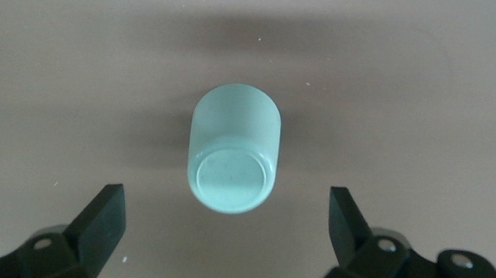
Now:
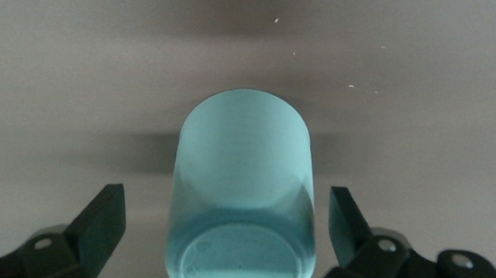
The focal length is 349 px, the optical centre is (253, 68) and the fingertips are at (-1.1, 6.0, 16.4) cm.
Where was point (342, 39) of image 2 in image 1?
[302, 52]
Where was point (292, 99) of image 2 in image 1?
[268, 91]
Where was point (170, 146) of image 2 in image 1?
[185, 122]
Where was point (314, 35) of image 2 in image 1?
[283, 49]
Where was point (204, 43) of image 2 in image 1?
[212, 53]
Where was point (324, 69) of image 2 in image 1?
[290, 71]
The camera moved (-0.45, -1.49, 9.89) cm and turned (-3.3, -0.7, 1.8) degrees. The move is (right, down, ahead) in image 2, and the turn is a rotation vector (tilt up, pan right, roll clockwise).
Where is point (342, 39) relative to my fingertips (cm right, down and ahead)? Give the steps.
Match in image 1: (302, 52)
Lens distortion: small
Corrected for the turn = (302, 52) rotated by (3.3, 0.7, -1.8) degrees = (306, 30)
Shift in x = 306 - 342 = -36 px
Pixels from centre = 306 - 253 = 53 px
Depth = (focal length * move right - pixels from centre * move ahead) / shift = (349 * (-0.45) - 53 * 9.89) / (-36) = (-157.05 - 524.17) / (-36) = -681.22 / (-36) = 18.9 cm
Right of the camera = (x - centre x) * depth / focal length = (342 - 253) * 18.9 / 349 = 4.8 cm
Down from the camera = (y - centre y) * depth / focal length = (39 - 68) * 18.9 / 349 = -1.6 cm
From the fingertips = (right, down, depth) - fingertips = (4.8, -1.6, 18.9) - (-1.1, 6.0, 16.4) = (5.9, -7.6, 2.5) cm
Would the fingertips close on that exact spot? no
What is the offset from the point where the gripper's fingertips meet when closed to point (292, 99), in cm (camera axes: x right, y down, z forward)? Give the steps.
Match in image 1: (268, 91)
Lens distortion: small
Corrected for the turn = (268, 91) rotated by (3.3, 0.7, -1.8) degrees = (273, 70)
Shift in y = 70 - 99 = -29 px
Pixels from centre = 70 - 68 = 2 px
Depth = (focal length * move down - pixels from centre * move ahead) / shift = (349 * (-1.49) - 2 * 9.89) / (-29) = (-520.01 - 19.78) / (-29) = -539.79 / (-29) = 18.6 cm
Right of the camera = (x - centre x) * depth / focal length = (292 - 253) * 18.6 / 349 = 2.1 cm
Down from the camera = (y - centre y) * depth / focal length = (99 - 68) * 18.6 / 349 = 1.7 cm
From the fingertips = (right, down, depth) - fingertips = (2.1, 1.7, 18.6) - (-1.1, 6.0, 16.4) = (3.2, -4.3, 2.2) cm
Would the fingertips close on that exact spot? no
